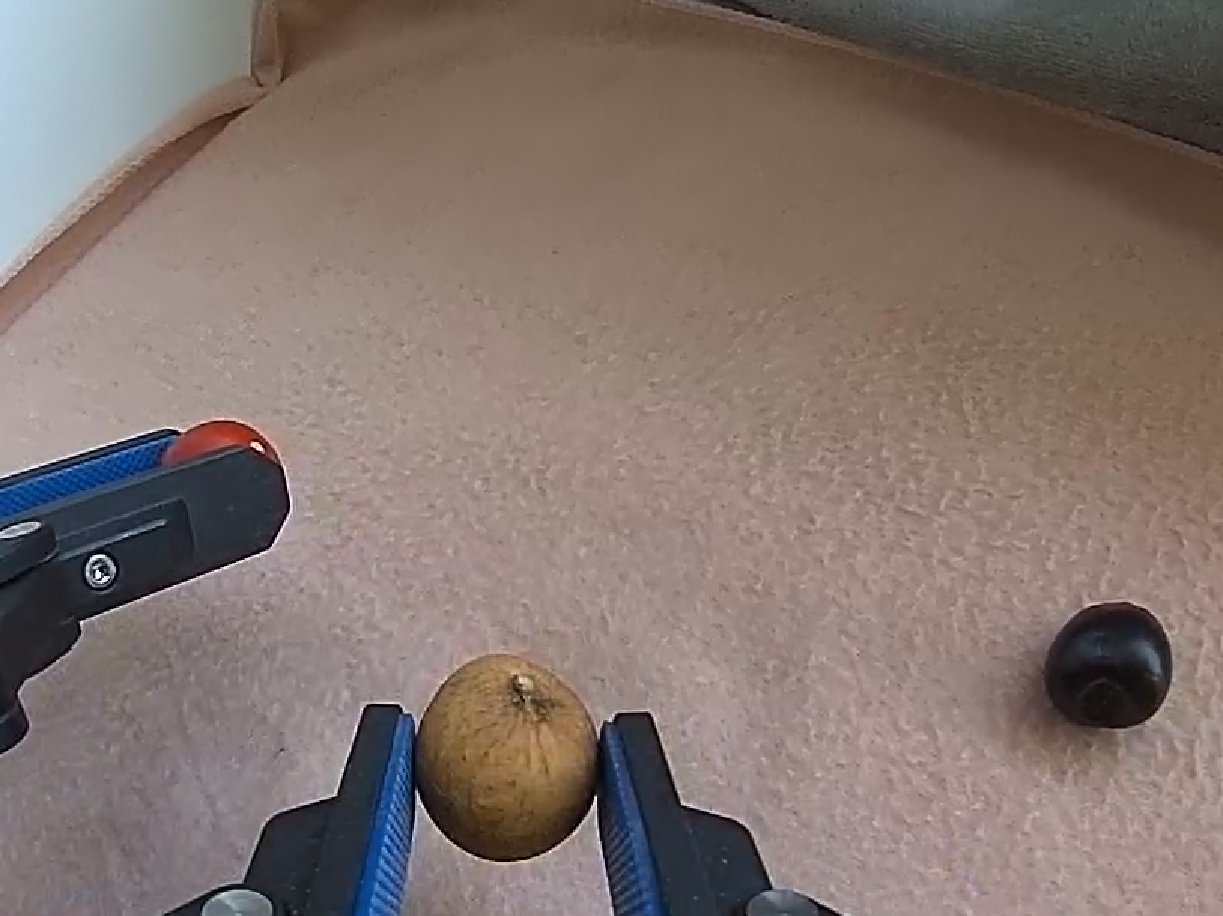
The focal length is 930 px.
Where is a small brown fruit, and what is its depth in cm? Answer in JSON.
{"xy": [509, 737], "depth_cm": 11.0}
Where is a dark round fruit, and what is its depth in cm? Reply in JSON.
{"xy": [1110, 656], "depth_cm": 13.1}
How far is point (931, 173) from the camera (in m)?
0.223
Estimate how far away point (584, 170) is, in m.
0.256
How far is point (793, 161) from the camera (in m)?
0.238
